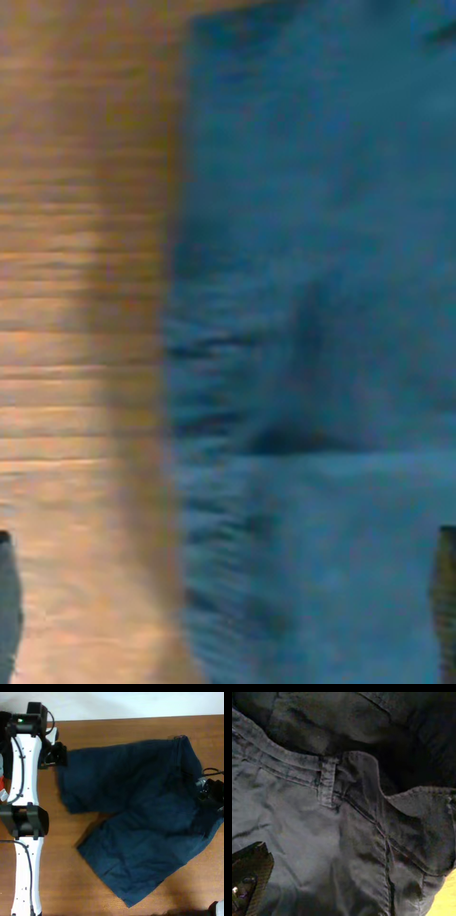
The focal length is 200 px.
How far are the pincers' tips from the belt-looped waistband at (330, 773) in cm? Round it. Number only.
9
